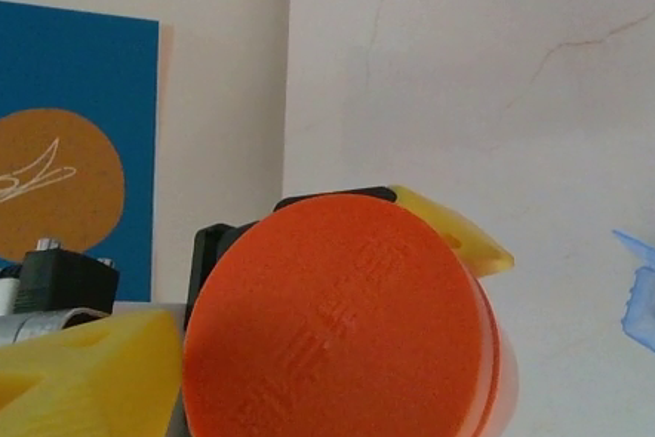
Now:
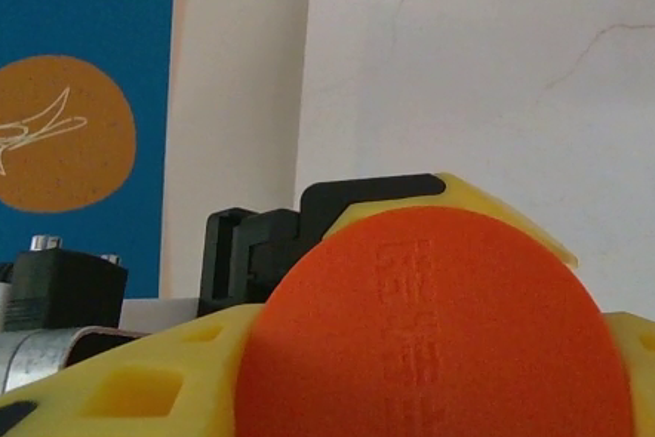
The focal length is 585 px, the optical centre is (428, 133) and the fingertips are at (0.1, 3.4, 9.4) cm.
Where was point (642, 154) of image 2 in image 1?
[593, 160]
